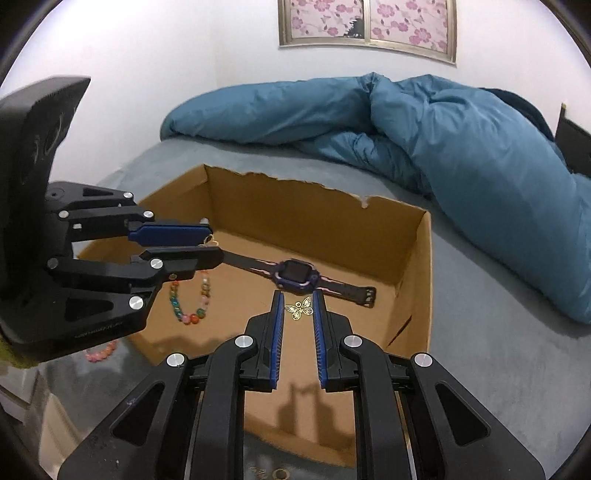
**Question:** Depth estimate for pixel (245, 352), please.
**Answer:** 7.1 centimeters

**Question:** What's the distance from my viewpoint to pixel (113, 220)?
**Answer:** 11.1 centimeters

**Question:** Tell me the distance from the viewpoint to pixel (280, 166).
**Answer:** 54.9 centimeters

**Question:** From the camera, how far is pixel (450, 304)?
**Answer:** 24.7 centimeters

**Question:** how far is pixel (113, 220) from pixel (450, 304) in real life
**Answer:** 35.7 centimeters

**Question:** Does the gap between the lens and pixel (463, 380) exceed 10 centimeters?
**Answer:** yes

